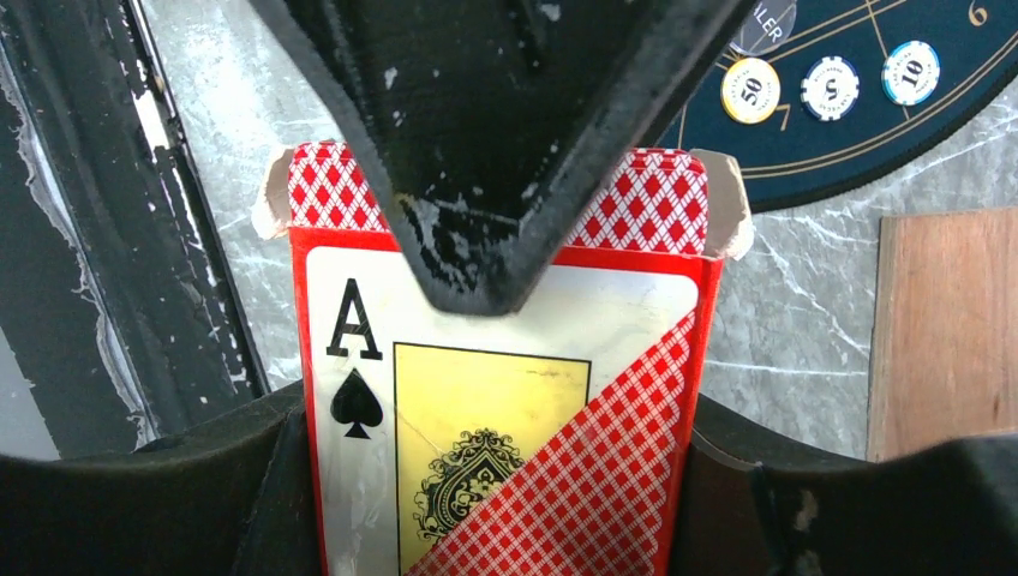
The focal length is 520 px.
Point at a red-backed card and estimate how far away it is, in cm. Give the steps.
Position in the image: (503, 425)
Edge pixels: (303, 359), (701, 359)
Size in pixels = 701 − 303 = 398 px
Actual size ≈ 6.3 cm
Depth = focal length × actual size / size in pixels = 520 × 6.3 / 398 = 8.2 cm
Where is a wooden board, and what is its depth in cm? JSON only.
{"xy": [945, 333], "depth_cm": 37.1}
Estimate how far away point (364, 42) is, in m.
0.05
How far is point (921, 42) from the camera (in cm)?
34.0
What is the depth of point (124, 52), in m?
0.28
